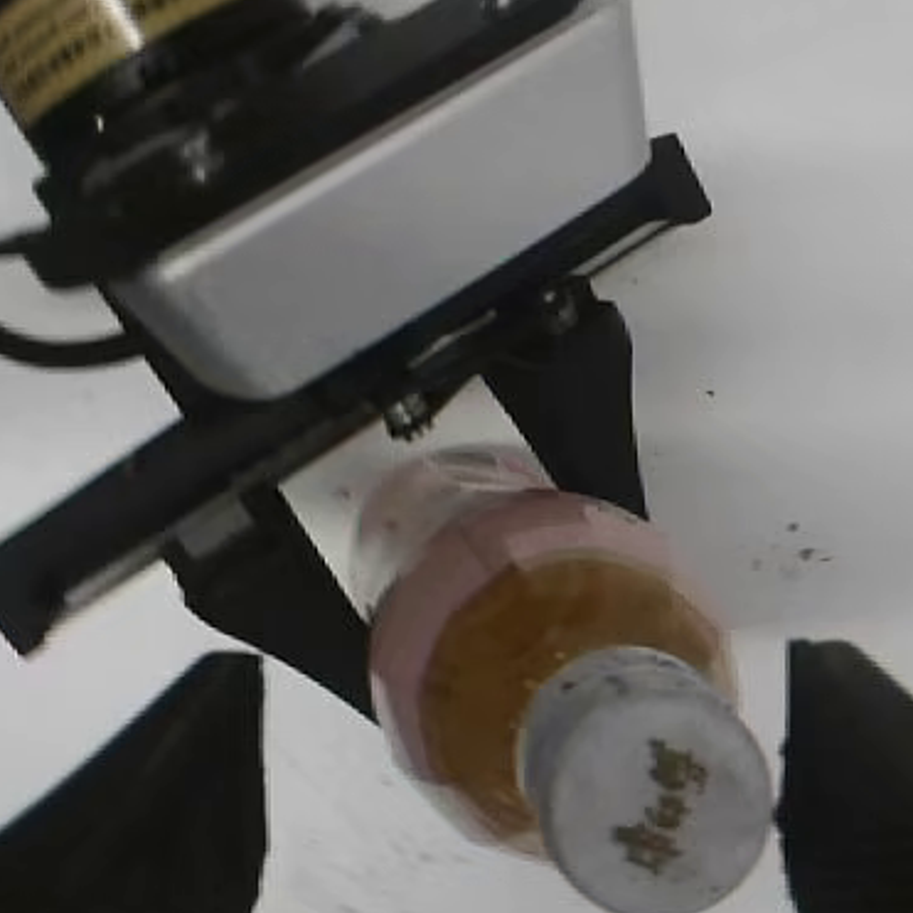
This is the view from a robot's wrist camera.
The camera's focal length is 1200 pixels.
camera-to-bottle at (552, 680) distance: 16 centimetres
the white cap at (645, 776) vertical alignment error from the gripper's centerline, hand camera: down by 2 centimetres
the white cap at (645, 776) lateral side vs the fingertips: right
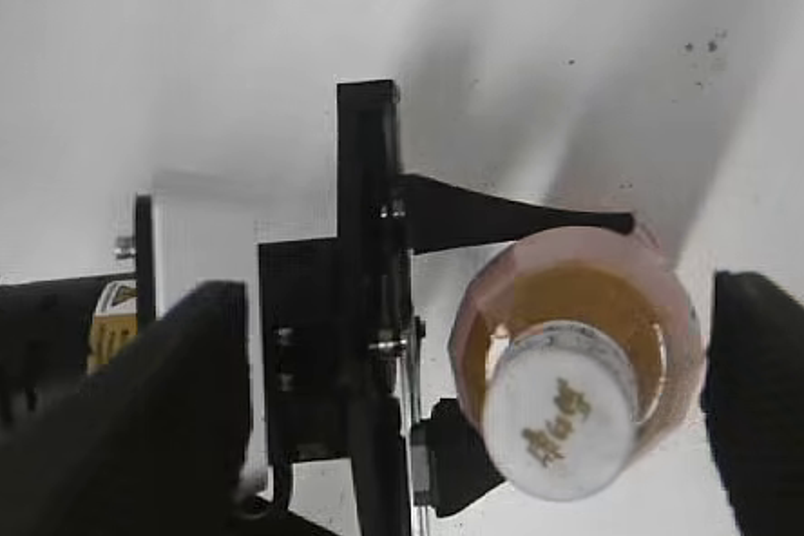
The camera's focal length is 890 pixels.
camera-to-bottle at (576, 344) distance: 17 centimetres
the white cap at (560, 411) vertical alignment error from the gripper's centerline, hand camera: down by 4 centimetres
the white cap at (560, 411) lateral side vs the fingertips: right
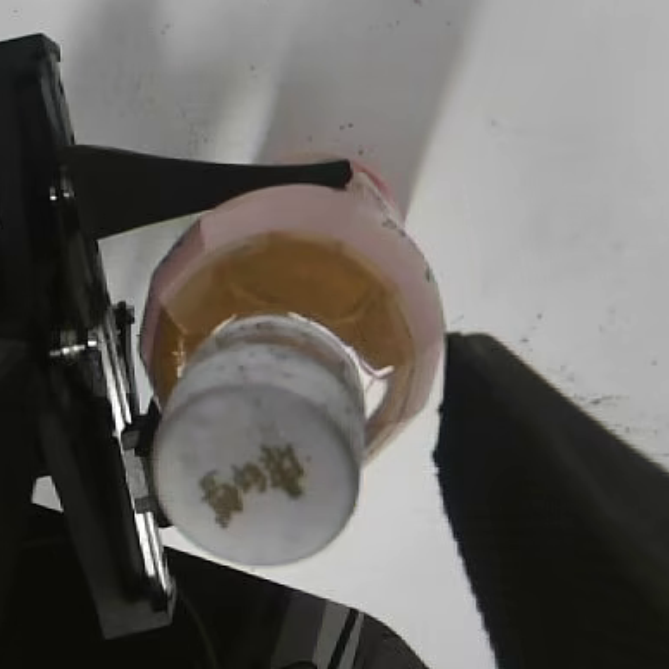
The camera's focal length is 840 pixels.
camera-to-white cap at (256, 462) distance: 12 centimetres
